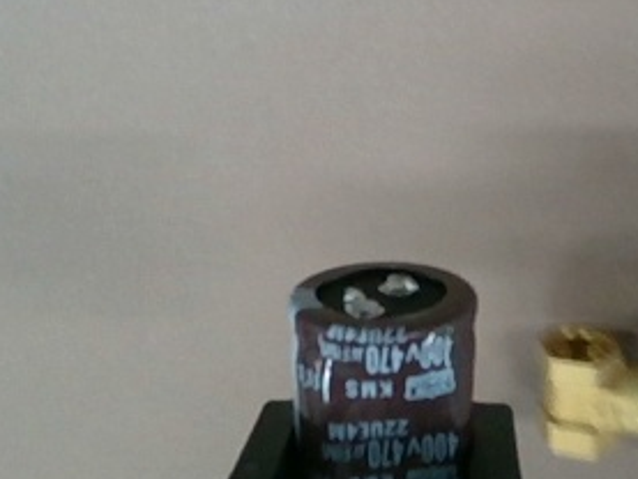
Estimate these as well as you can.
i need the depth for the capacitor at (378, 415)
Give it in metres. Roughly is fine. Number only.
0.13
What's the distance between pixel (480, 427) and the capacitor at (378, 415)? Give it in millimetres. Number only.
25
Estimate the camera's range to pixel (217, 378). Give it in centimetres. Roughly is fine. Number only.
32
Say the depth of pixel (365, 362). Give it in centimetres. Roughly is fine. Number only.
13
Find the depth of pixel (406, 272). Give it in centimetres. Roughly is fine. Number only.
15
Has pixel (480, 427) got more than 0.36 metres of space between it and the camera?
No.
